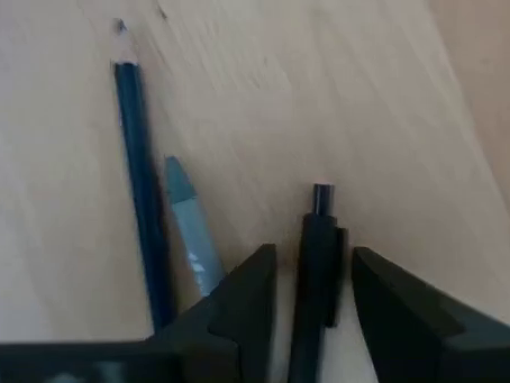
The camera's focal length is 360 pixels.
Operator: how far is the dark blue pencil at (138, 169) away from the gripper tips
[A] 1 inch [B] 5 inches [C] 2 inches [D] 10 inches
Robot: C
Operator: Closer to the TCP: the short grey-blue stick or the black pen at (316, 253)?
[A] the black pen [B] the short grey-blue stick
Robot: A
